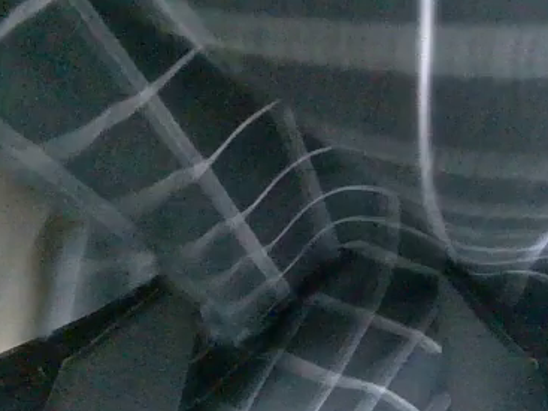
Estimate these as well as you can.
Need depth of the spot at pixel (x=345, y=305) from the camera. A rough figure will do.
146 millimetres or so.
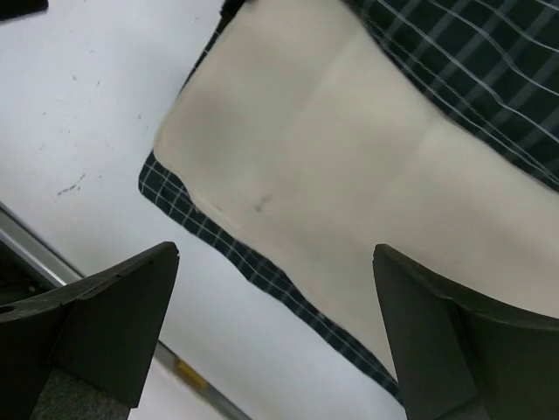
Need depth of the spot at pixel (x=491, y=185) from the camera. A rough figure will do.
192 millimetres or so.
